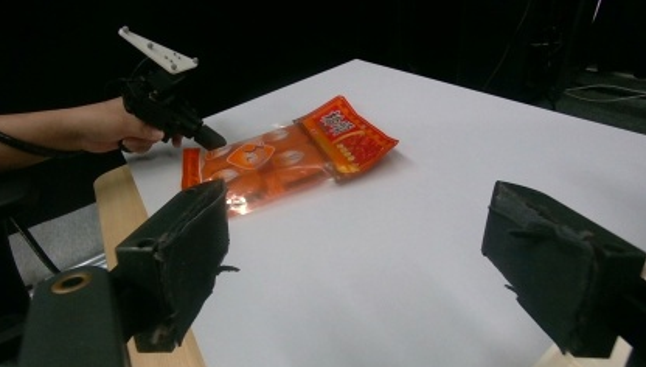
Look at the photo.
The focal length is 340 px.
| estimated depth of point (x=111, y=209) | 46.1 cm |
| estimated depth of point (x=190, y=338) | 26.8 cm |
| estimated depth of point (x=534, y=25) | 141.8 cm |
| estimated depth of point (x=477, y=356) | 22.1 cm |
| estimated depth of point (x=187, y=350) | 26.1 cm |
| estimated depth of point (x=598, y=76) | 180.5 cm |
